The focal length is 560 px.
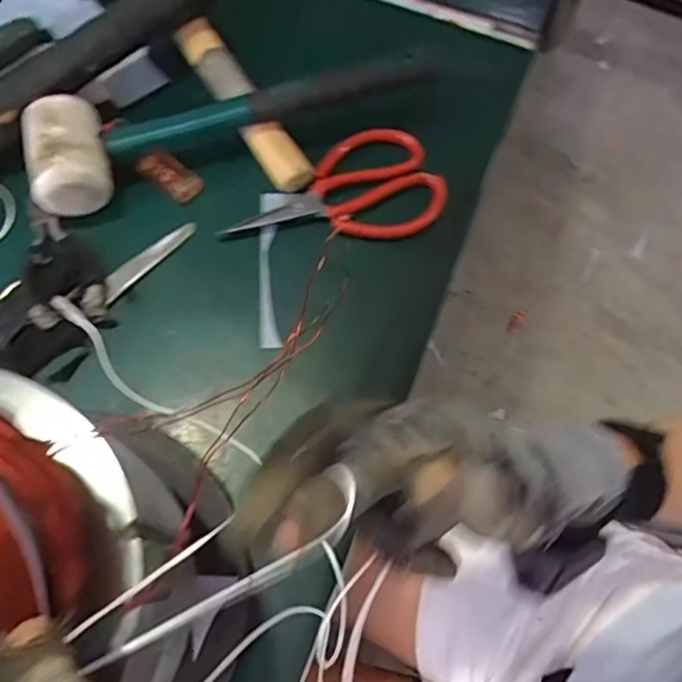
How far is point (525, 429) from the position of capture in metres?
1.08

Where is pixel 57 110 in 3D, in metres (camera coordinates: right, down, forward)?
(-0.184, -0.150, 0.365)

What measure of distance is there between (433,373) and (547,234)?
0.44 meters

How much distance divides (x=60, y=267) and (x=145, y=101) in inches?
6.01

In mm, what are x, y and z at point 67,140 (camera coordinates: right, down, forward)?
(-175, -129, 360)

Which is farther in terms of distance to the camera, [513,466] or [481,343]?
[481,343]

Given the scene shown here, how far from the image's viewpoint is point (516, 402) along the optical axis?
3.680 feet

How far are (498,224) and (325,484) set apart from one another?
1031 mm

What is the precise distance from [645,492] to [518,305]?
3.052ft

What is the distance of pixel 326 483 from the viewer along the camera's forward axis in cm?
17.5

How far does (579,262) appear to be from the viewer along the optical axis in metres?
1.30

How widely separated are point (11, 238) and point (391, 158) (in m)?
0.27

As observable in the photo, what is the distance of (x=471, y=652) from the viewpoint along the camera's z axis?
0.47m

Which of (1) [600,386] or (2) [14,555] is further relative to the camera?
(1) [600,386]

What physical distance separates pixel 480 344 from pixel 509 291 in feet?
0.43

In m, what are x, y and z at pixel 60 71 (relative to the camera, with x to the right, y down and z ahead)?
(-0.188, -0.180, 0.375)

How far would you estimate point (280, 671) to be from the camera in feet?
0.96

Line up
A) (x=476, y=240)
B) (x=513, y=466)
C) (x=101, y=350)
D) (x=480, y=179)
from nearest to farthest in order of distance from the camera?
(x=513, y=466)
(x=101, y=350)
(x=480, y=179)
(x=476, y=240)

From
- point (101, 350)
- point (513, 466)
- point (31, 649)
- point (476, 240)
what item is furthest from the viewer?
point (476, 240)

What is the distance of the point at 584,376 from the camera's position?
1181 millimetres

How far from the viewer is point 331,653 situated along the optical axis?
29.7 centimetres

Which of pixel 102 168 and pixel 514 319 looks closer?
pixel 102 168

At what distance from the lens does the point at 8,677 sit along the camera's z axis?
12.3cm
